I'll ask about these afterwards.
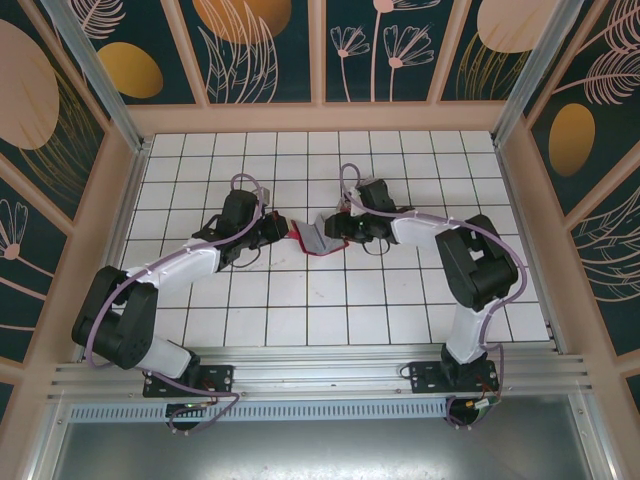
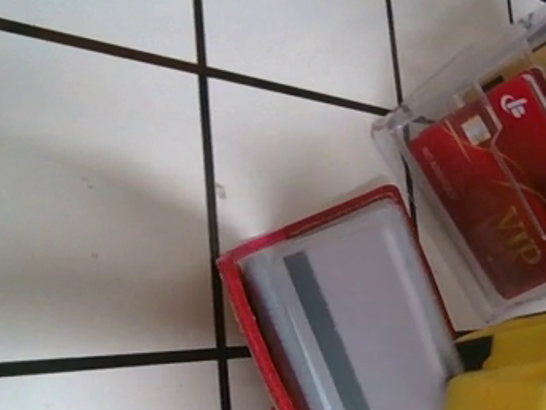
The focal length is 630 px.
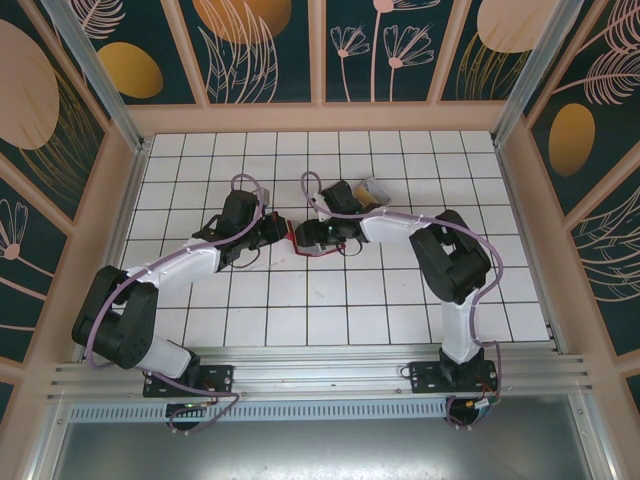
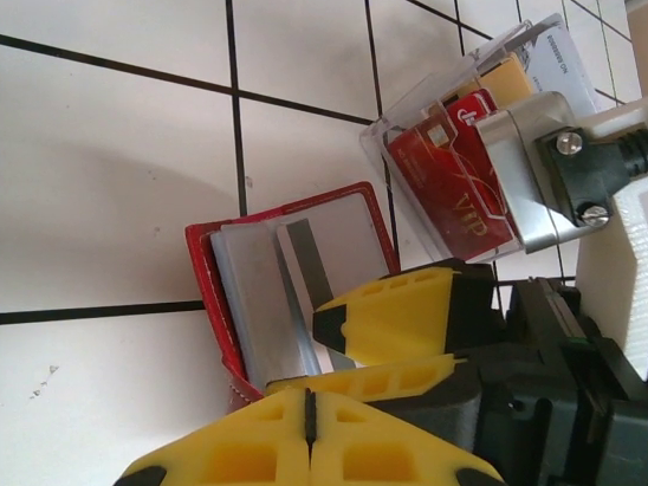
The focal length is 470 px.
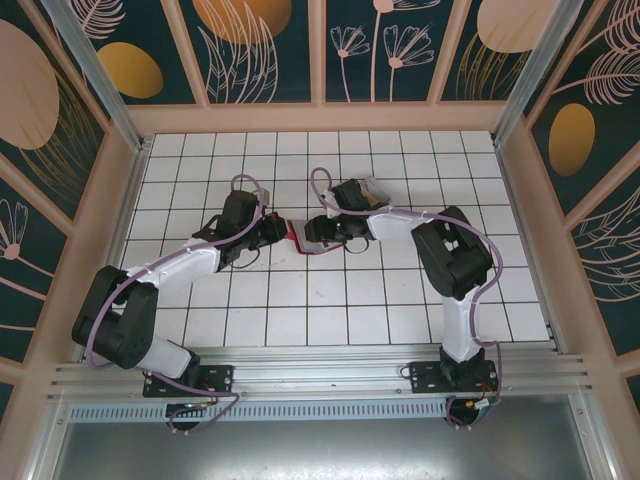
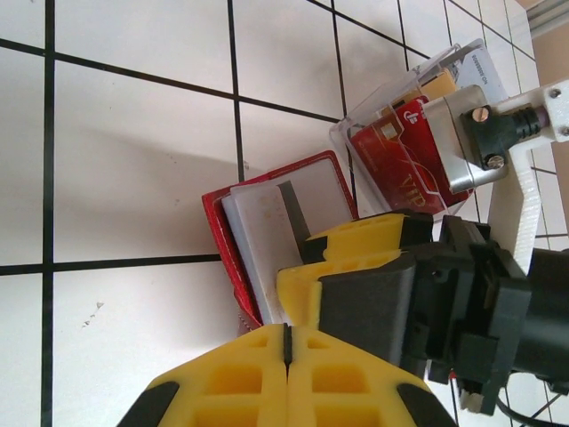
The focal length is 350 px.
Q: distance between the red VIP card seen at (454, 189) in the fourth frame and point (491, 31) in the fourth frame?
19.8 centimeters.
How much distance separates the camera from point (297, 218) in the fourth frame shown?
22.3 centimeters.
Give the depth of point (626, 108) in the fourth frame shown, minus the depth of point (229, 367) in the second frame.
-8.3 centimeters.
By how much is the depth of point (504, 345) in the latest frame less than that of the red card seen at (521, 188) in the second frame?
13.6 centimeters.
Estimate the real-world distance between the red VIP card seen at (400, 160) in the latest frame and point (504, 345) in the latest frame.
16.5 centimeters.
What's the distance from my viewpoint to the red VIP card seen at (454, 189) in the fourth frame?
27.3 centimeters.
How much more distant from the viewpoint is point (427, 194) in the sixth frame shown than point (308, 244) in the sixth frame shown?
5.3 centimeters.
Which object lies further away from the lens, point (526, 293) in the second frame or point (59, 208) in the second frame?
Point (526, 293) in the second frame.
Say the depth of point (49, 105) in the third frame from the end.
16.9 centimeters.
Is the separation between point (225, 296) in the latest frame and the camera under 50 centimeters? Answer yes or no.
Yes.
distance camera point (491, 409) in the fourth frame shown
11.4 centimeters.
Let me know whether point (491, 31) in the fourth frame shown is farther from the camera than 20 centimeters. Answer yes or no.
Yes.
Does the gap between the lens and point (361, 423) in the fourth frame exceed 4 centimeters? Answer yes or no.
Yes.
